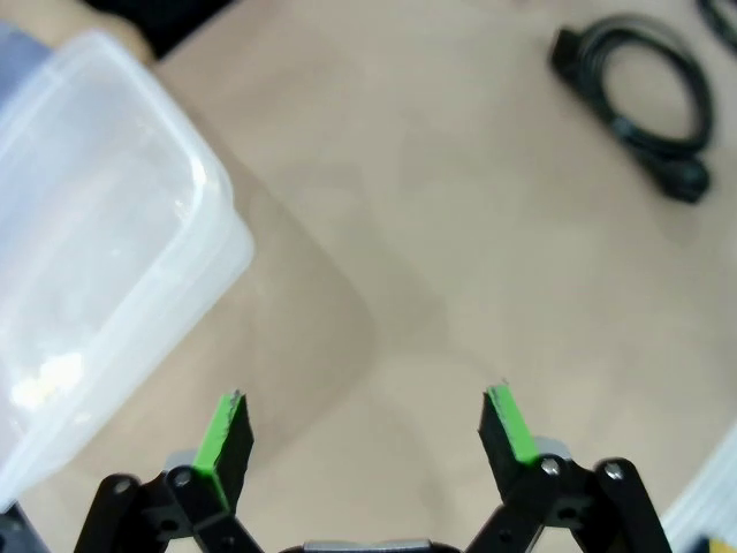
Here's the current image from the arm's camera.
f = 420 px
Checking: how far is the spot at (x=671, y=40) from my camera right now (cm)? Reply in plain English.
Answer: From the viewpoint of this photo, the spot at (x=671, y=40) is 28.5 centimeters away.
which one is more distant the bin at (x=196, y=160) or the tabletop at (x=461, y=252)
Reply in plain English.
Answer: Of the bin at (x=196, y=160) and the tabletop at (x=461, y=252), the camera is farther from the tabletop.
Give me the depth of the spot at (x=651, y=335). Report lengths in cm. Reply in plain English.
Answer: The spot at (x=651, y=335) sits 25.6 centimeters from the camera.
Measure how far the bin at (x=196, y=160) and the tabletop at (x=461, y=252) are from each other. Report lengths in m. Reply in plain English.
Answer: A string stretched from the bin at (x=196, y=160) to the tabletop at (x=461, y=252) would measure 0.179 meters.
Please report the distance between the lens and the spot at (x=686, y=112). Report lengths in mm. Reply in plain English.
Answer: Along the camera's viewing axis, the spot at (x=686, y=112) is 274 millimeters out.
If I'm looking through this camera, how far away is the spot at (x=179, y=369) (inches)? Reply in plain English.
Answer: Seen from the camera, the spot at (x=179, y=369) lies at a depth of 11.2 inches.
